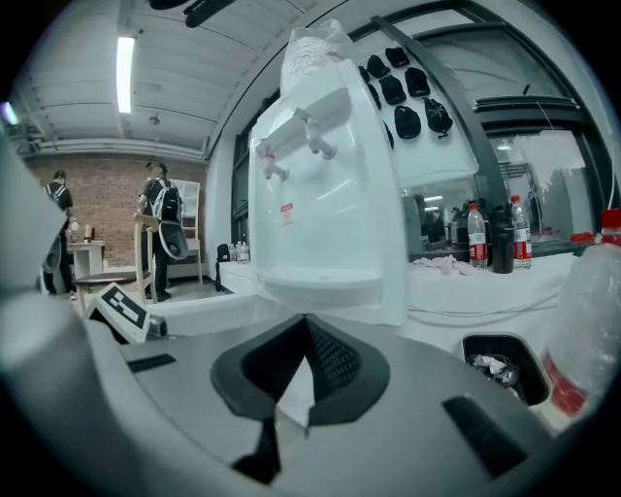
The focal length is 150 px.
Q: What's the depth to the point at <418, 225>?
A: about 0.682 meters
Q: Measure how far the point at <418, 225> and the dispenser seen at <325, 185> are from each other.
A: about 0.722 meters
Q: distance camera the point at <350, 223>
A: about 0.205 meters
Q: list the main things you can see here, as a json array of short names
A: ["white water dispenser", "plastic bottles with red caps", "black caps on the wall", "black bin with trash", "pink cloth", "people in the background", "brick wall", "windows", "ceiling light", "gripper"]
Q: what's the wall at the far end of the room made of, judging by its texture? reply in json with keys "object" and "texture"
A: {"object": "far wall", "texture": "reddish-brown brick"}
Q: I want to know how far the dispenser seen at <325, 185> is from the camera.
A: about 0.231 meters
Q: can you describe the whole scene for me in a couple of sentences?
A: it's a fisheye view of an indoor room with a big white water dispenser in the middle and a grey and black gripper at the bottom. on the right there are windows, some bottles on a white ledge, black caps hanging on the wall and a small black bin with trash in it. on the left, two people wearing gear on their backs stand near tables in front of a brick wall.
